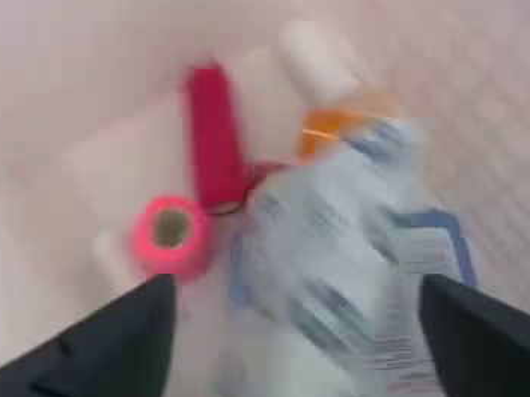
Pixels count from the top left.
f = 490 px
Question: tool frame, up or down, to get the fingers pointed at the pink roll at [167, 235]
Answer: Move the gripper down.

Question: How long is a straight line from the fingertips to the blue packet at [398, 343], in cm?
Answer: Around 20.6 cm, I'd say.

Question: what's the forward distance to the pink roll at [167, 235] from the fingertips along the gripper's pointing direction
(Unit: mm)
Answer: 199 mm ahead.

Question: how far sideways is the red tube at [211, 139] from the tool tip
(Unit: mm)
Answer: Just about 49 mm left.

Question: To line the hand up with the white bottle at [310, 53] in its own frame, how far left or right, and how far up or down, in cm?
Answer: You'd move 2.7 cm right and 4.4 cm up.

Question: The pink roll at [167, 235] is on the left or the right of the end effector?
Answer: left

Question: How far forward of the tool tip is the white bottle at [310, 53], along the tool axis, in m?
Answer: Approximately 0.323 m.

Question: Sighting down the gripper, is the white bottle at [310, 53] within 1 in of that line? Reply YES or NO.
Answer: NO

